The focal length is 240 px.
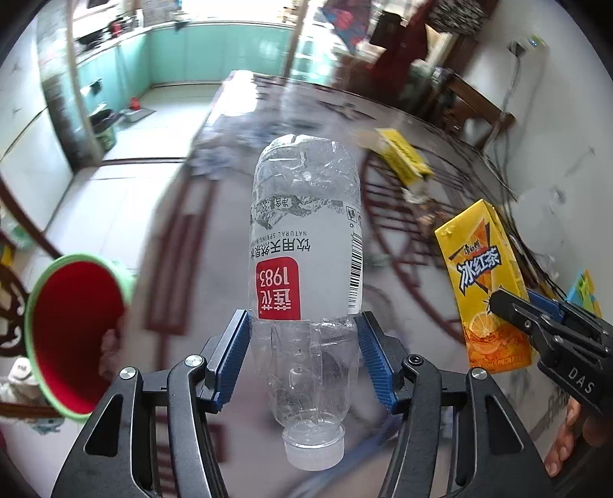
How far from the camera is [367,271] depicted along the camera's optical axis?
0.244 metres

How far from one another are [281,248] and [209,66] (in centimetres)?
268.0

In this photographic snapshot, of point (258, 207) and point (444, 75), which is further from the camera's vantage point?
point (444, 75)

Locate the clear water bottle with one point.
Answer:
(307,245)

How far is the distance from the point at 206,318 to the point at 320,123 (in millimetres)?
374

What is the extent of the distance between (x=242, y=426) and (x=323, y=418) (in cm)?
10.3

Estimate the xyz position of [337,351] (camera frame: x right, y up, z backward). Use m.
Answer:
(0.014, -0.041, -0.091)

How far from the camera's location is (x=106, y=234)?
91.1 centimetres

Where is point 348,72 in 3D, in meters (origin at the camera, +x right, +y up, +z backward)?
(0.214, 0.827, -0.841)

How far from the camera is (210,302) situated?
0.622 ft

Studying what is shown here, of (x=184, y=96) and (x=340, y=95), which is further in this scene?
(x=184, y=96)

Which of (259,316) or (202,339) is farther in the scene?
(202,339)

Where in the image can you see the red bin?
(73,337)

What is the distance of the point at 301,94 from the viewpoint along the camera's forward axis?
0.442 meters

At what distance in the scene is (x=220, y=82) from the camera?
1.915m

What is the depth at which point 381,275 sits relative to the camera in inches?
9.64

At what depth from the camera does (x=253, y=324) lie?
98 millimetres

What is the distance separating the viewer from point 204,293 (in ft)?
0.632

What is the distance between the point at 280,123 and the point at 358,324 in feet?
1.179
